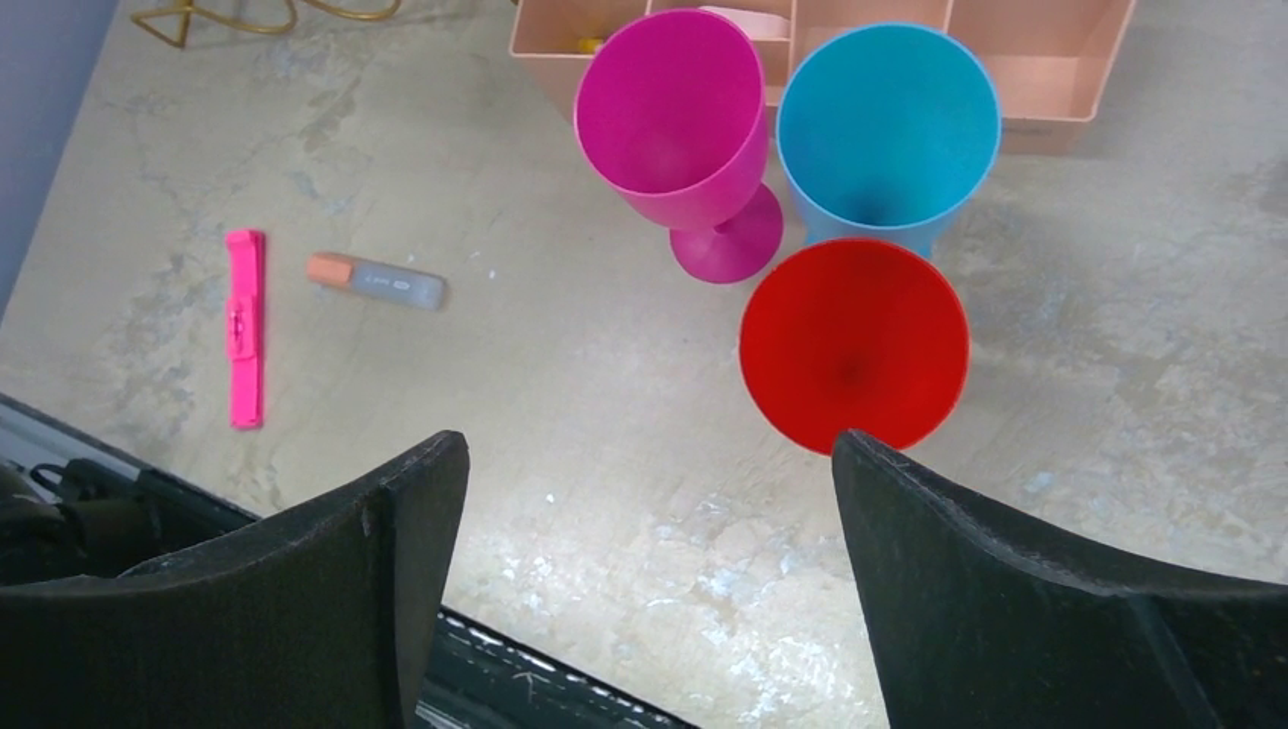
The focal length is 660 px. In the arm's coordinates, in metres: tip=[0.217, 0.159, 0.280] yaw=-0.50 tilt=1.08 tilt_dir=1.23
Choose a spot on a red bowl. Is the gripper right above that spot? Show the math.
Red bowl: at (855, 330)
Going straight down, the gripper lands at: (777, 467)
Error right in the image ≈ 0.048 m
Error up in the image ≈ 0.057 m
Image right, in the arm's axes = (cos(yaw), sin(yaw)) = (cos(-0.50), sin(-0.50)) = (0.878, -0.479)
Image up, in the arm's axes = (-sin(yaw), cos(yaw)) = (0.479, 0.878)
Move = error right × image right + error up × image up = 0.048 × (0.878, -0.479) + 0.057 × (0.479, 0.878) = (0.069, 0.027) m
New position = tip + move = (0.217, 0.159) + (0.069, 0.027) = (0.286, 0.186) m
Length of the move = √(0.069² + 0.027²) = 0.074 m
Lined up (within 0.02 m)? 0.074 ≥ 0.02, so no
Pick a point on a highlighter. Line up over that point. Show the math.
Highlighter: at (342, 272)
Going straight down, the gripper lands at: (777, 467)
Error right in the image ≈ -0.315 m
Error up in the image ≈ 0.146 m
Image right, in the arm's axes = (cos(yaw), sin(yaw)) = (cos(-0.50), sin(-0.50)) = (0.878, -0.479)
Image up, in the arm's axes = (-sin(yaw), cos(yaw)) = (0.479, 0.878)
Move = error right × image right + error up × image up = -0.315 × (0.878, -0.479) + 0.146 × (0.479, 0.878) = (-0.207, 0.279) m
New position = tip + move = (0.217, 0.159) + (-0.207, 0.279) = (0.010, 0.438) m
Length of the move = √((-0.207)² + 0.279²) = 0.347 m
Lined up already (within 0.02 m)? 0.347 ≥ 0.02, so no
